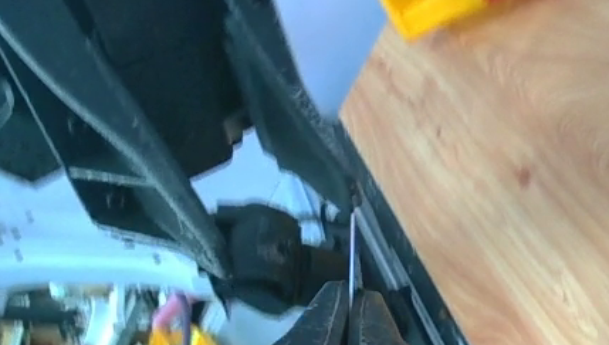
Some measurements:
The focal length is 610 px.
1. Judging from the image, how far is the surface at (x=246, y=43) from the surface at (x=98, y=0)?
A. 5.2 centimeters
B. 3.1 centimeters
A
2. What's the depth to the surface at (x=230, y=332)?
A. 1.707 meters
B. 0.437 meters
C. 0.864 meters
C
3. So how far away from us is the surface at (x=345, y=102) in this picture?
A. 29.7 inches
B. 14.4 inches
A
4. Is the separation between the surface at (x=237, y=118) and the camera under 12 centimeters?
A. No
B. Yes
A
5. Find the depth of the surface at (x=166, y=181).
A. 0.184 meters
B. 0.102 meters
A
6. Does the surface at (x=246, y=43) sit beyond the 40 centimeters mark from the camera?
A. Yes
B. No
B
